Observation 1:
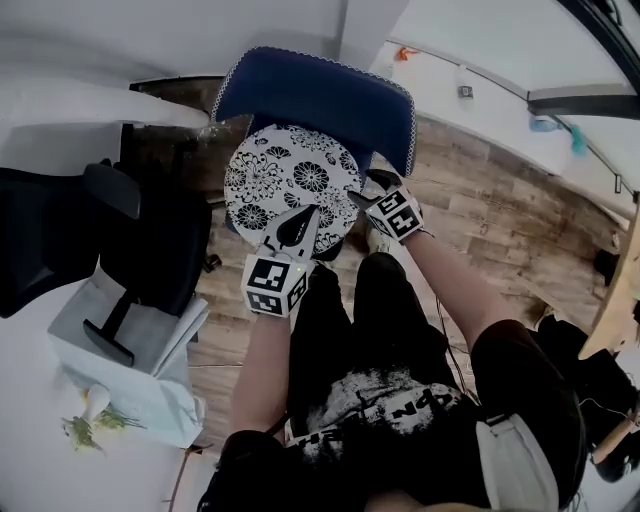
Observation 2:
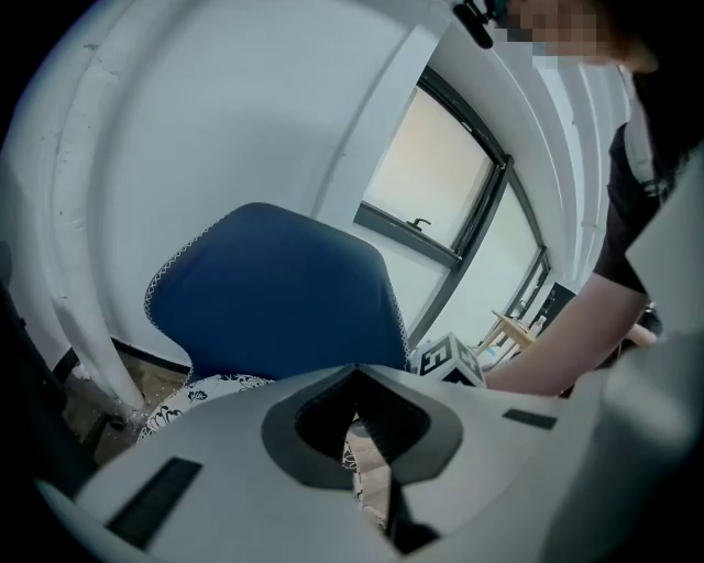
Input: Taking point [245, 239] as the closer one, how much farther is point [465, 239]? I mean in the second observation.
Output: 734 millimeters
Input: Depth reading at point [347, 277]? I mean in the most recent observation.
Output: 289 millimeters
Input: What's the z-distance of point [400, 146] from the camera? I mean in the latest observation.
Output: 670 millimeters
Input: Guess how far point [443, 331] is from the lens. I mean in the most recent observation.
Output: 1452 millimeters
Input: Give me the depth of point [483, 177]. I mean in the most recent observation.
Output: 848 millimeters
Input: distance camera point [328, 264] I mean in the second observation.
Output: 279 millimeters
